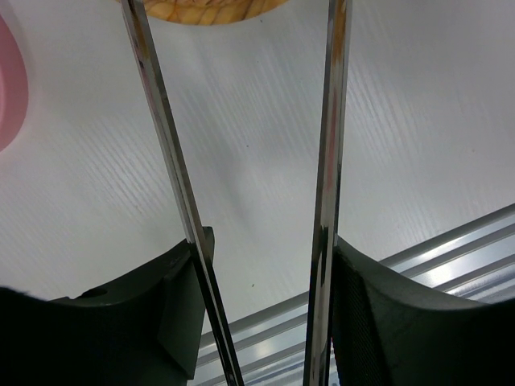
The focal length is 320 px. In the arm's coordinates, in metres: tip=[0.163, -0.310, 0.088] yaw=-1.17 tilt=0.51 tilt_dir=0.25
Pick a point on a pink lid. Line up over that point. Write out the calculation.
Pink lid: pixel (13, 75)
Where the gripper would land: (255, 181)
Gap right in the image ≈ -0.137 m
Gap up in the image ≈ 0.072 m
Image right, in the arm's axes = (cos(yaw), sin(yaw)) = (cos(-1.17), sin(-1.17)) = (0.390, -0.921)
Image up, in the arm's axes = (-sin(yaw), cos(yaw)) = (0.921, 0.390)
Move = gap right * image right + gap up * image up = -0.137 * (0.390, -0.921) + 0.072 * (0.921, 0.390) = (0.013, 0.154) m
Target = tip + move = (0.163, -0.310) + (0.013, 0.154) = (0.176, -0.156) m
Distance to move = sqrt(0.013^2 + 0.154^2) = 0.155 m
Lined up to begin with (within 0.02 m)? 0.155 >= 0.02, so no
